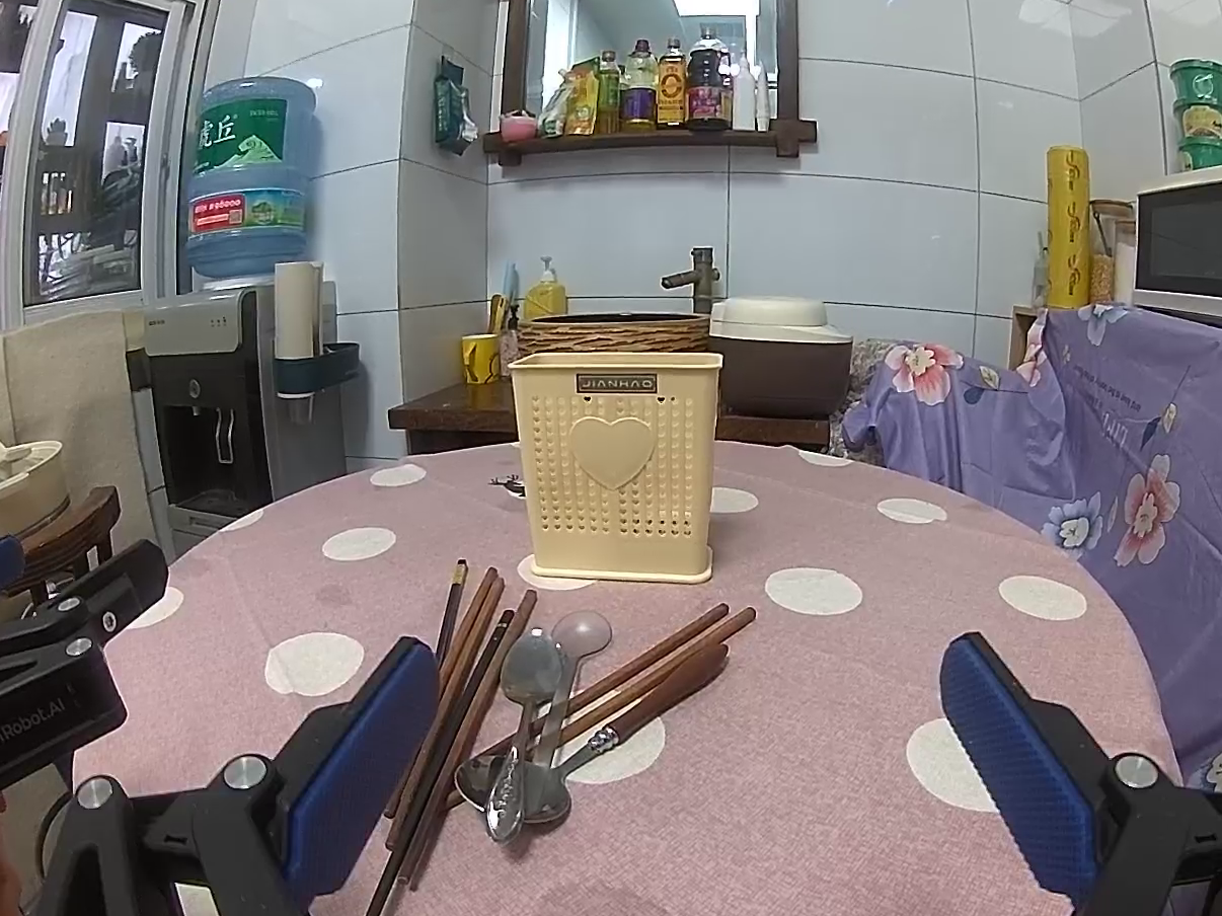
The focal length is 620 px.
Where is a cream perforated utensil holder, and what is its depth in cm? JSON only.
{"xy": [618, 433], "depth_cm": 40.8}
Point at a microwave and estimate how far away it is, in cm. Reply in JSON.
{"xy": [1187, 222], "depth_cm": 72.2}
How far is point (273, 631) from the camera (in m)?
0.337
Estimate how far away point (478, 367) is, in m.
1.315
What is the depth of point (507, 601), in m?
0.406
